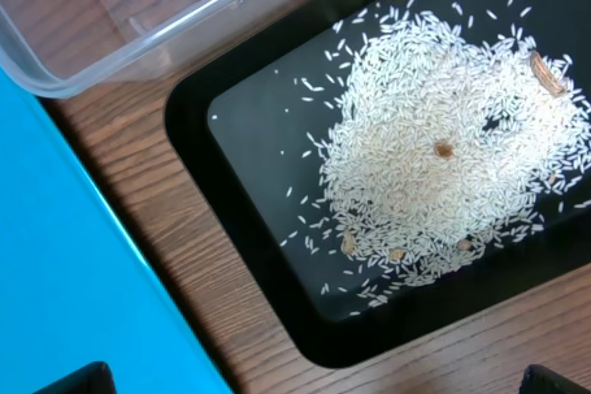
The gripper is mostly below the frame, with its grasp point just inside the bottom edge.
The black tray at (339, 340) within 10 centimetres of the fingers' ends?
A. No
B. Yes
A
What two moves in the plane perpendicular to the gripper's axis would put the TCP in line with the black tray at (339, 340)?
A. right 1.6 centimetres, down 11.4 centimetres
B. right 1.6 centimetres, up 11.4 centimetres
A
